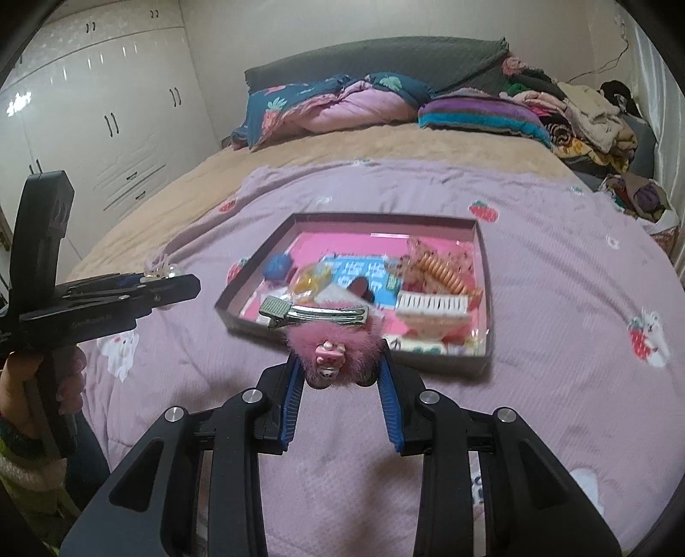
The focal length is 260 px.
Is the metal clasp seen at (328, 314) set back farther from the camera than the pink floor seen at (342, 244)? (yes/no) no
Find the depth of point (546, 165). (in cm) 56.8
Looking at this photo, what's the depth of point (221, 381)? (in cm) 25.5
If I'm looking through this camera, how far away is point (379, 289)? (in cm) 31.6
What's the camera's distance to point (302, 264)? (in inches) 15.0
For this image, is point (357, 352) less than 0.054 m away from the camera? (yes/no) no
